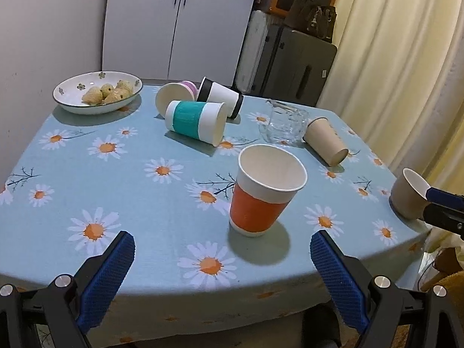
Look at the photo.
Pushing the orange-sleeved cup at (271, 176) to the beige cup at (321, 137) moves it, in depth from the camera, farther
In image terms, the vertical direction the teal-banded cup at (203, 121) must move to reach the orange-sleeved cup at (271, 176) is down.
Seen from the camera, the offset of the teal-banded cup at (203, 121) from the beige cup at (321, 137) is 23 centimetres to the left, 1 centimetre up and 7 centimetres back.
